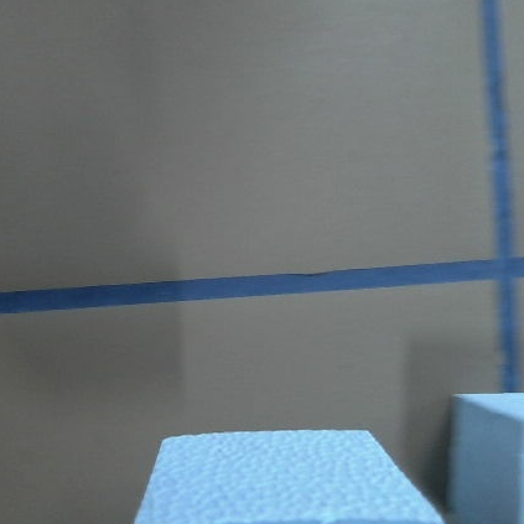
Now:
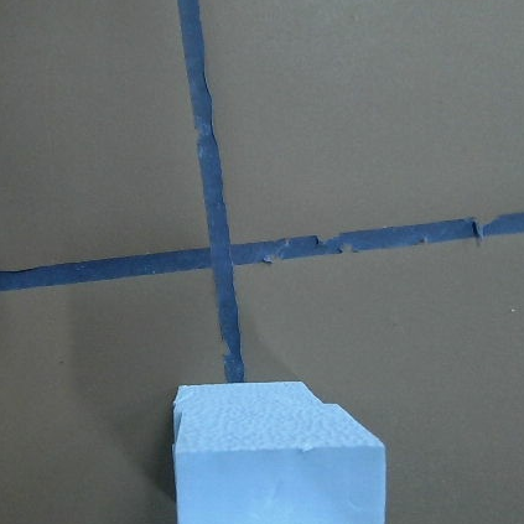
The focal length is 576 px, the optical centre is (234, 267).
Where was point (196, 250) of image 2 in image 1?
[481, 262]
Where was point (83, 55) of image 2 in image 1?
[386, 64]
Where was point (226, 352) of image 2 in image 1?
[501, 362]
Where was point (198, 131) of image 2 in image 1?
[490, 147]
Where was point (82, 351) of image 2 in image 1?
[368, 354]
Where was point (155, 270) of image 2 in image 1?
[441, 279]
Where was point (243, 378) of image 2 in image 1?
[514, 388]
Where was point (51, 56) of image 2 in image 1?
[355, 63]
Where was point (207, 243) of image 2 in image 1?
[492, 255]
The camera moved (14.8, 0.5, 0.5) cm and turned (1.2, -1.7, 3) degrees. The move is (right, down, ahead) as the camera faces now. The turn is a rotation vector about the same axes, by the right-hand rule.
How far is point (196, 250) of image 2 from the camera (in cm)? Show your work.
Same point in image 1: (481, 262)
Lens distortion: small
Without the rotation = (481, 262) rotated by (-1.2, 1.7, -3) degrees = (501, 261)
Parallax in x = 501 - 196 = 305 px
Pixels from centre = 501 - 234 = 267 px
Depth = (focal length · move right - pixels from centre · move ahead) / parallax = (576 · 14.8 - 267 · 0.5) / 305 = (8524.8 - 133.5) / 305 = 8391.3 / 305 = 27.5 cm
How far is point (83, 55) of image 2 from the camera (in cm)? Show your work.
Same point in image 1: (386, 64)
Lens distortion: small
Without the rotation = (386, 64) rotated by (-1.2, 1.7, -3) degrees = (393, 68)
Parallax in x = 393 - 83 = 310 px
Pixels from centre = 393 - 234 = 159 px
Depth = (focal length · move right - pixels from centre · move ahead) / parallax = (576 · 14.8 - 159 · 0.5) / 310 = (8524.8 - 79.5) / 310 = 8445.3 / 310 = 27.2 cm
